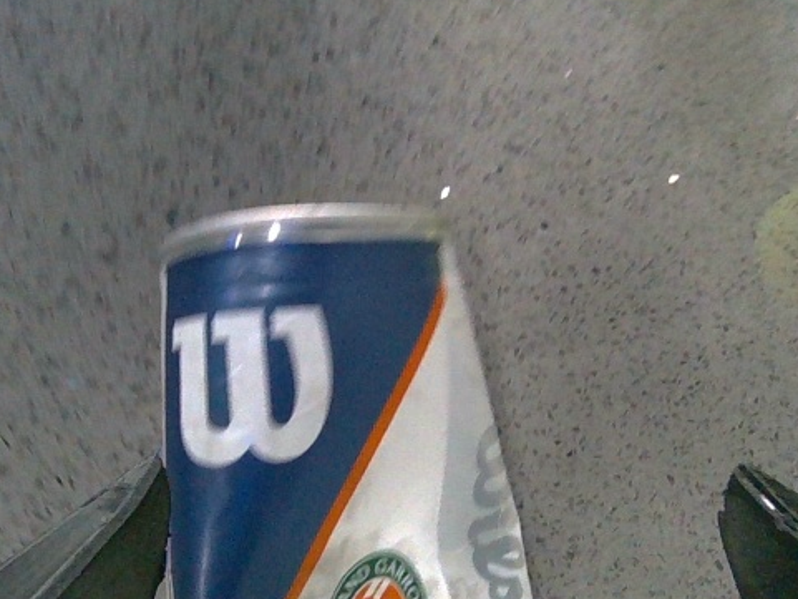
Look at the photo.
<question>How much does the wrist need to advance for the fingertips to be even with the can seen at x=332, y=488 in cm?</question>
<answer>~2.2 cm</answer>
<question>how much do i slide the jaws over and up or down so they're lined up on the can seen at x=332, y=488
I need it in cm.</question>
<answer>Left 1.8 cm, down 2.3 cm</answer>
